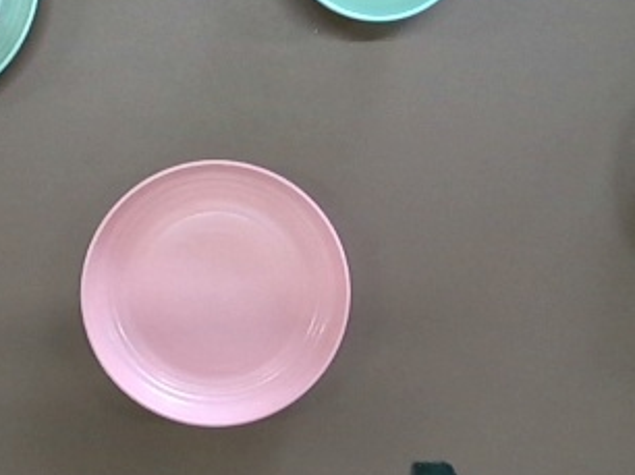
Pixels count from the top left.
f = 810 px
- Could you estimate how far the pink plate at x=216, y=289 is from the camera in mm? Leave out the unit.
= 617
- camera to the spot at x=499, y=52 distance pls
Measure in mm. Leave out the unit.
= 627
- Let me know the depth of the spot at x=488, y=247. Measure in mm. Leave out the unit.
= 643
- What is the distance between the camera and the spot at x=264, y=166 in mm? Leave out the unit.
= 614
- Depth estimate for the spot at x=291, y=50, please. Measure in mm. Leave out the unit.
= 606
